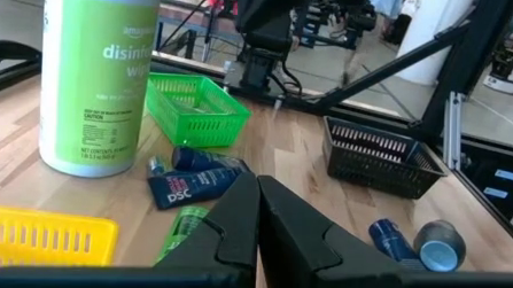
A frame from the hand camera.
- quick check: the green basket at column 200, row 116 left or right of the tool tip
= left
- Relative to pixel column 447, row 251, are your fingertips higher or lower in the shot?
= higher
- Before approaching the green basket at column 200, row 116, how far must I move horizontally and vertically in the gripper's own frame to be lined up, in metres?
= left: 0.039, down: 0.091
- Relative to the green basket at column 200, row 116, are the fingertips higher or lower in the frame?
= lower
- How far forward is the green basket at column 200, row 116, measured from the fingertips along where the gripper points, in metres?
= 0.372
